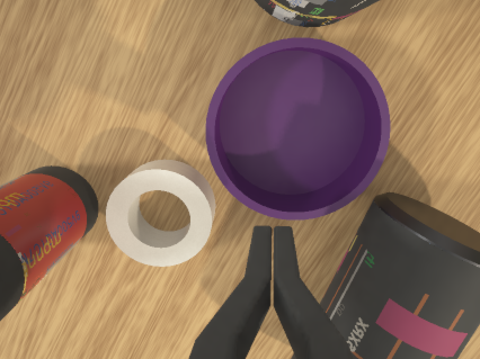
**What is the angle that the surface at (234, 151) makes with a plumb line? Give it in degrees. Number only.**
90

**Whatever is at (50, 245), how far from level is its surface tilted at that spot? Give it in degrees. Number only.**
90

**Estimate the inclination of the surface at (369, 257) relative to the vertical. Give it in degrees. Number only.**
18

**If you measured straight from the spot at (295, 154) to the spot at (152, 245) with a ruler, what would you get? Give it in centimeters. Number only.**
9

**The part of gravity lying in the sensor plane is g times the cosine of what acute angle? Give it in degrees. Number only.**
72

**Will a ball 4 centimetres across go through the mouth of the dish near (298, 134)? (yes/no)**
Yes

